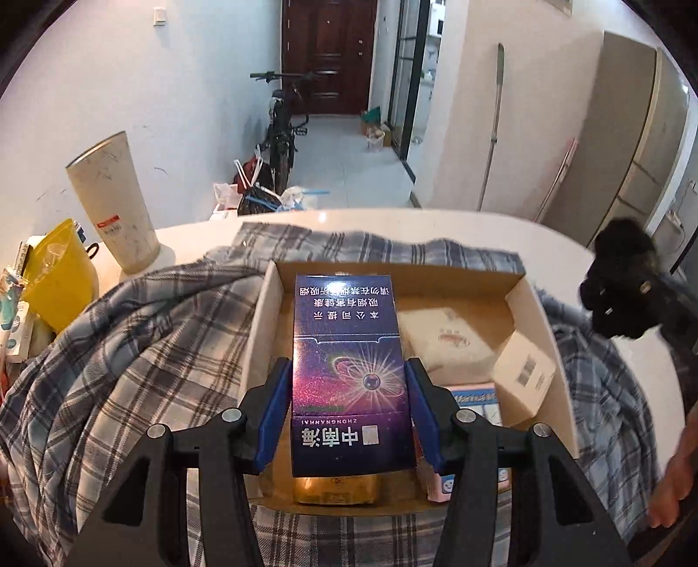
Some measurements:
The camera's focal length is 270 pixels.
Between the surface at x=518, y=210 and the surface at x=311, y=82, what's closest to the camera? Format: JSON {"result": "surface at x=518, y=210"}
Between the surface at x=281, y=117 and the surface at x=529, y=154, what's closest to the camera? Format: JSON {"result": "surface at x=529, y=154"}
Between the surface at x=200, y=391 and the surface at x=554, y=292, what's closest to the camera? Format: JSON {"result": "surface at x=200, y=391"}
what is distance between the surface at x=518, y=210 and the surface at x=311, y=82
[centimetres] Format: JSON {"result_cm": 316.8}
